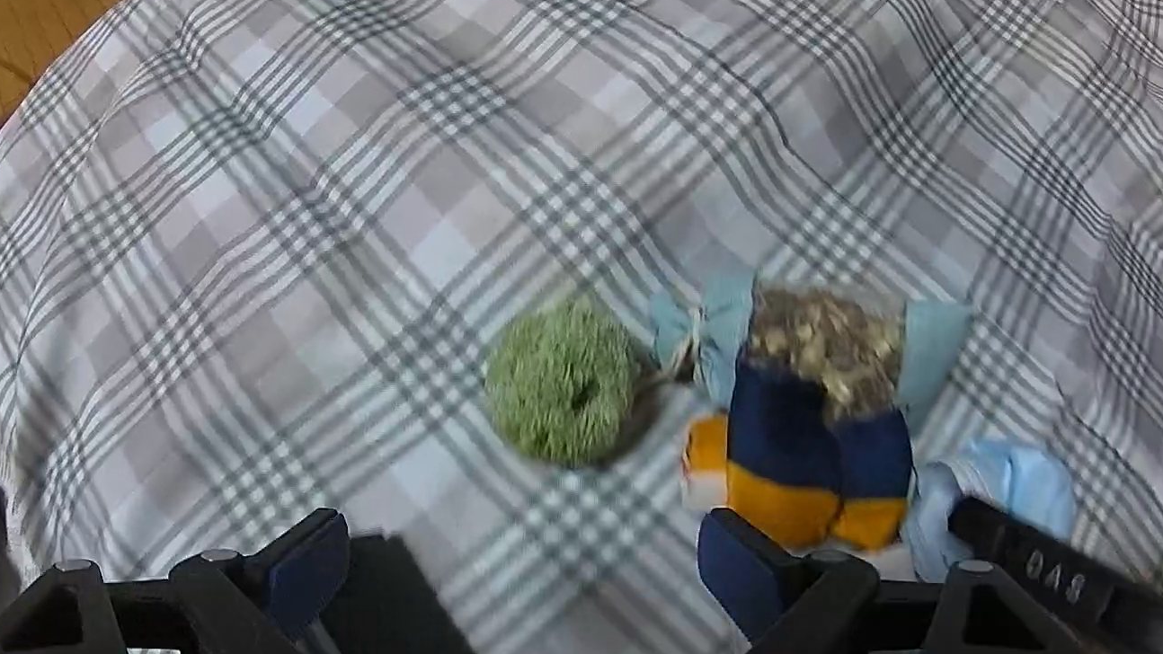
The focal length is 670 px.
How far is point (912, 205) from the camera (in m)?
0.313
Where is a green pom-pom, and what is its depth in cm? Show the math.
Pixel: (563, 367)
Endpoints: (535, 457), (587, 301)
Apparent size = sqrt((587 - 535)^2 + (457 - 301)^2) = 164 px
Real size ≈ 6.0 cm
Depth = focal length * real size / apparent size = 670 * 6.0 / 164 = 24.5 cm
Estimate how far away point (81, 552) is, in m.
0.263
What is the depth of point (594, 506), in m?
0.259
